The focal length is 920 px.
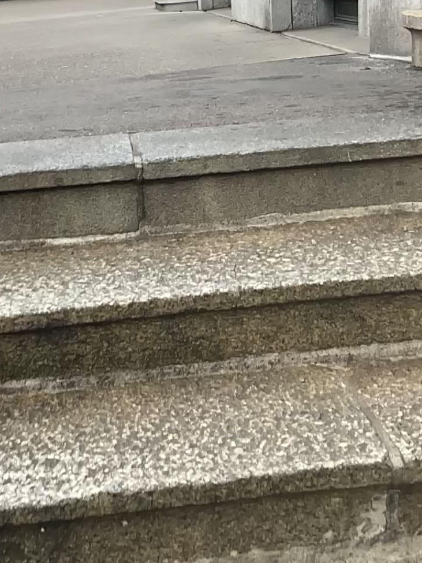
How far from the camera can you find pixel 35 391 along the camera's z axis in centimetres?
164

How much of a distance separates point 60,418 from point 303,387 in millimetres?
417

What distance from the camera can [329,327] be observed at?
1.70 metres

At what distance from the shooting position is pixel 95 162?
1890mm

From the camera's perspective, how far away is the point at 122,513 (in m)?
1.43

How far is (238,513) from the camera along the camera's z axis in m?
1.44

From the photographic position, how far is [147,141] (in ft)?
6.60

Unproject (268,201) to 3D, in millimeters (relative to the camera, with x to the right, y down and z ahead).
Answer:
(124, -172, 1974)

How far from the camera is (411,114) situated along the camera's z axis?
82.7 inches

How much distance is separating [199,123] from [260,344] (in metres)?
0.70

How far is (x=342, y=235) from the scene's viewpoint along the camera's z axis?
1873 millimetres

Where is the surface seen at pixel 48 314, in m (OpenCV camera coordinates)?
(-0.29, 0.06, 1.64)

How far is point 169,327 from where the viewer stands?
1686mm

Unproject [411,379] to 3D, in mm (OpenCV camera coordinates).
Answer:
(349, 168, 1637)
